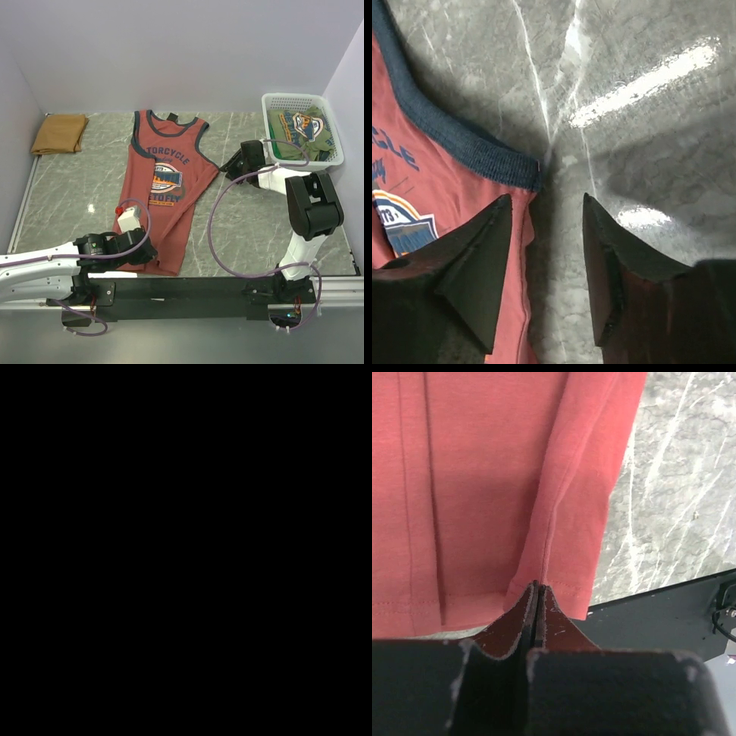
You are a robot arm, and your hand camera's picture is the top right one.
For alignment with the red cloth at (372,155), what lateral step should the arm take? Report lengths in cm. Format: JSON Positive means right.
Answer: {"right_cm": -16.1}
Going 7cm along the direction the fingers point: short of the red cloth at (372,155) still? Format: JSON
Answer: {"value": true}
